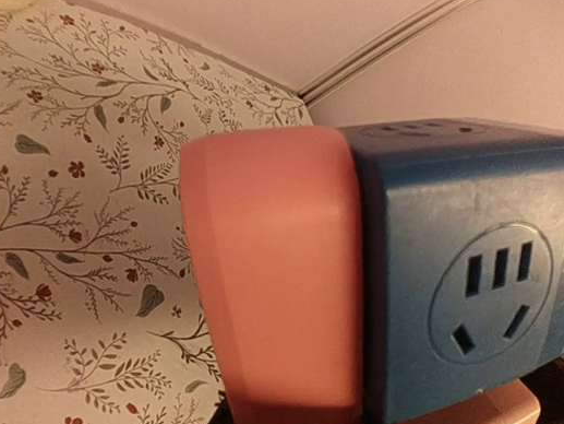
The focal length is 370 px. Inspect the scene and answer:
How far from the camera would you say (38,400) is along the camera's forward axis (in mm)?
179

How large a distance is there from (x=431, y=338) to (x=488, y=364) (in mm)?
20

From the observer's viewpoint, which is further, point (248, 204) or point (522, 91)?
point (522, 91)

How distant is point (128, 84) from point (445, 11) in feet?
1.95

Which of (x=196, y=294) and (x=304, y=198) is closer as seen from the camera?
(x=304, y=198)

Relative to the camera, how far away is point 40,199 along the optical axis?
243 mm

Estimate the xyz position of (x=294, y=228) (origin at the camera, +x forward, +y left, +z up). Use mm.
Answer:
(61, -2, -3)

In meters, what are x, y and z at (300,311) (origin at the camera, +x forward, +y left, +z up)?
(0.065, -0.003, -0.018)

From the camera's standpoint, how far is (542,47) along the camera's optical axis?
51.3 centimetres

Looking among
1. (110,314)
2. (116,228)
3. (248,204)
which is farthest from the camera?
(116,228)

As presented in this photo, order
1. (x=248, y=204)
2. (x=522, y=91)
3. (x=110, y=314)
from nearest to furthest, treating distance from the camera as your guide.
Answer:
1. (x=248, y=204)
2. (x=110, y=314)
3. (x=522, y=91)

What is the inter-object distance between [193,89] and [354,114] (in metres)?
0.39

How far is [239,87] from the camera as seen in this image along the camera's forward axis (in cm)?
55.4

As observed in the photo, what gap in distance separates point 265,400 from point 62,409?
20.2 centimetres

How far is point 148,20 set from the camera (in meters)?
0.46

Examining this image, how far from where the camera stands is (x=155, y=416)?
0.774 feet

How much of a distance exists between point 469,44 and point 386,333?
716mm

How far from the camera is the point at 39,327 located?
0.668ft

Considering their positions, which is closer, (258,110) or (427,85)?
(258,110)

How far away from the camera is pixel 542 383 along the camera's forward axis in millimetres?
124

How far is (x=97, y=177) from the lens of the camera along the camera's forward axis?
0.29 metres

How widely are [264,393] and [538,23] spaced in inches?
29.85

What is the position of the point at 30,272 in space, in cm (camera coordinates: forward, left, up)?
(21.4, 17.4, -4.0)
